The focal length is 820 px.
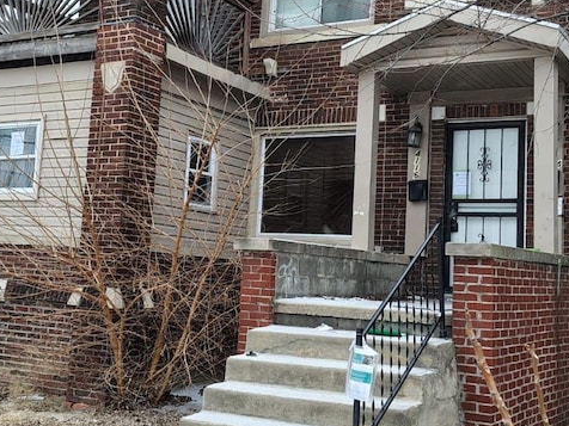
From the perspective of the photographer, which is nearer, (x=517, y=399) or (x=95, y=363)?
(x=517, y=399)

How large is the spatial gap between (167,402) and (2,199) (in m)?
3.61

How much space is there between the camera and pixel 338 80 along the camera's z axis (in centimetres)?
1119

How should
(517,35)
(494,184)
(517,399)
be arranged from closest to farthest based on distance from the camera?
(517,399), (517,35), (494,184)

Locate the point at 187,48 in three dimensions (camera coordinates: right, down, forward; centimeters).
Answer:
(-126, -213, 1046)

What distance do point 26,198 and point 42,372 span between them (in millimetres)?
2289

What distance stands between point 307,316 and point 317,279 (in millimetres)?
759

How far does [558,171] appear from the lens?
907 centimetres

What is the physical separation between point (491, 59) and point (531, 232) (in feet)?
7.58

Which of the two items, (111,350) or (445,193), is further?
(445,193)

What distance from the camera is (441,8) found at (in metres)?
8.77

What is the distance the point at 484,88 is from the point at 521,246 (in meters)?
1.99

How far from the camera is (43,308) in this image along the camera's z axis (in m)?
9.84

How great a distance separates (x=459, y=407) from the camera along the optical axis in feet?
22.0

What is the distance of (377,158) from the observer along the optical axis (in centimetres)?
1038

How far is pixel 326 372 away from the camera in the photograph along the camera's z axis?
21.1 ft

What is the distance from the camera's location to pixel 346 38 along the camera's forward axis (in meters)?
11.1

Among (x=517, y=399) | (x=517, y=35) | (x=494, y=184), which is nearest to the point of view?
(x=517, y=399)

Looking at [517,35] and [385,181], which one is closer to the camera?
[517,35]

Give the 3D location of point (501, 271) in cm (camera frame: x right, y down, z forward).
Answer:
(177, 47, 682)

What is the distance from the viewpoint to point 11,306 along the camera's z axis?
33.3ft

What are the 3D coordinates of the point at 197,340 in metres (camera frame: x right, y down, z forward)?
(-1.01, 1.48, 9.57)

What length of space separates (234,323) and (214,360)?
51 cm
